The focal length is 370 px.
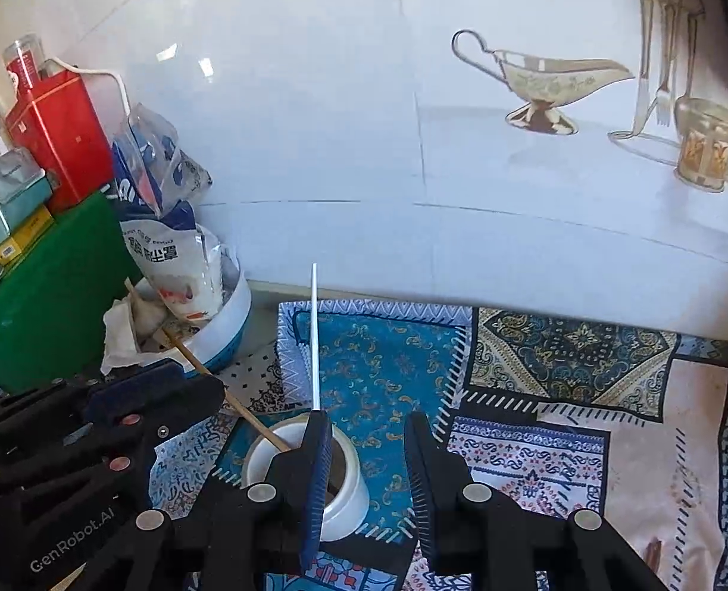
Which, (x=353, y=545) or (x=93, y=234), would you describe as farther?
(x=93, y=234)

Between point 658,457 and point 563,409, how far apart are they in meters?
0.13

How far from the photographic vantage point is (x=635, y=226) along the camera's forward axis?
251 millimetres

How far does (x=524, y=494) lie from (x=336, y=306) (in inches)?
11.28

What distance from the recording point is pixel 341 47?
247 millimetres

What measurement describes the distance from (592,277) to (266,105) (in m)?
0.35

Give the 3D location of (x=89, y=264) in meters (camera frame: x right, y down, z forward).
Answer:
(-0.364, -0.052, 0.389)

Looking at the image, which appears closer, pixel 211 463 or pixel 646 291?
pixel 646 291

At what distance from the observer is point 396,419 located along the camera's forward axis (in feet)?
1.19

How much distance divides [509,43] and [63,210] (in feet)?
1.80

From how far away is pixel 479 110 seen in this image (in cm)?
24.9

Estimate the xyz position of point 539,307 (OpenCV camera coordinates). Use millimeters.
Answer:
(184, 9, 356)

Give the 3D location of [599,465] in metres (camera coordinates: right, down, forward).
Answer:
(0.234, 0.161, 0.279)

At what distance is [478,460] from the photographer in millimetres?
314

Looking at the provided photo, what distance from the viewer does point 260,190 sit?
385 millimetres

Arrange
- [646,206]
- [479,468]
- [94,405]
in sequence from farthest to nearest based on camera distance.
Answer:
[479,468] > [646,206] > [94,405]

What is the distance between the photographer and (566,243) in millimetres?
295

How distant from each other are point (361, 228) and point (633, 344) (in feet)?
1.04

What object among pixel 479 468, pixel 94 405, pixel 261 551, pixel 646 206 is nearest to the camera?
pixel 261 551

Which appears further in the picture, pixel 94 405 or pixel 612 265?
pixel 612 265

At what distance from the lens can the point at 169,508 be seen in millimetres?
316

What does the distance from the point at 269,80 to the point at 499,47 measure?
197 mm

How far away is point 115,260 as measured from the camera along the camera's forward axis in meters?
0.43
